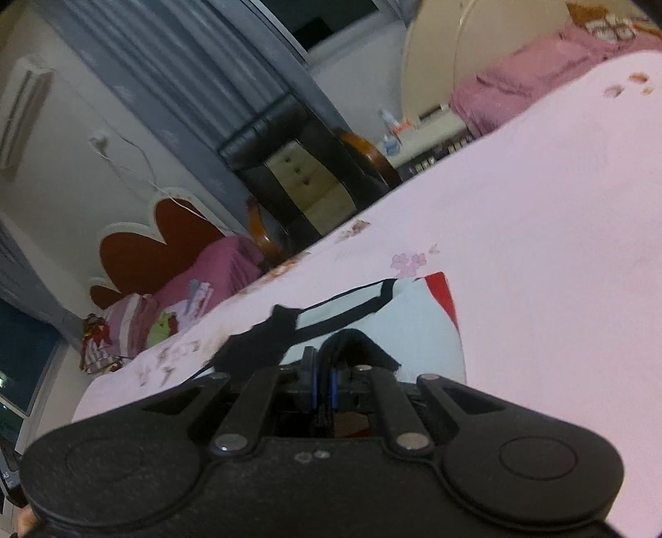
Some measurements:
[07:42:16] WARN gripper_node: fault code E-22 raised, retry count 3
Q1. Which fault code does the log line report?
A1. The log line reports fault code E-22.

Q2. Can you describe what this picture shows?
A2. A tilted view of a bedroom shows a black gripper over a pale pink sheet with a white, black and red cloth on it, and a black chair, curtains and headboards in the background.

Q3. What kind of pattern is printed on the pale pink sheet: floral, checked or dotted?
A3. Floral

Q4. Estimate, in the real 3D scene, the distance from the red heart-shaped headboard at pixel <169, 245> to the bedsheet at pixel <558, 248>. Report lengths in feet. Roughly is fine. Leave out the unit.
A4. 6

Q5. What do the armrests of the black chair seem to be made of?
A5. Brown polished wood

